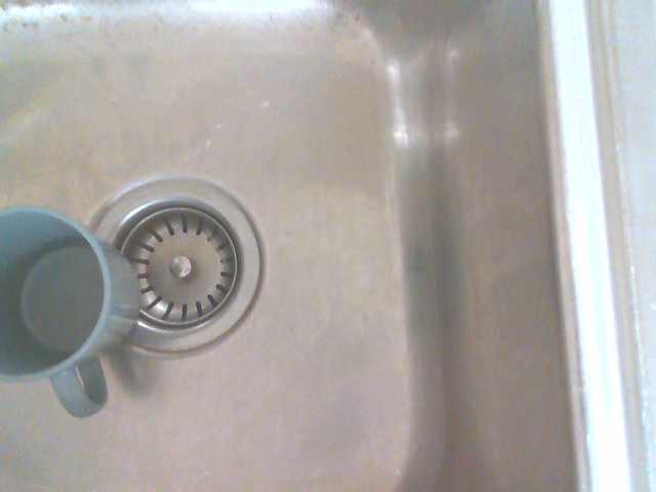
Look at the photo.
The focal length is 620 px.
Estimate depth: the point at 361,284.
27.3 cm
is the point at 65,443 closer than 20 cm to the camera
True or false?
false
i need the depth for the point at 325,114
28.0 cm
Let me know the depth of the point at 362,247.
27.5 cm
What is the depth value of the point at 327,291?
27.1 cm
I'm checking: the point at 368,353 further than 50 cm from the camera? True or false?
false
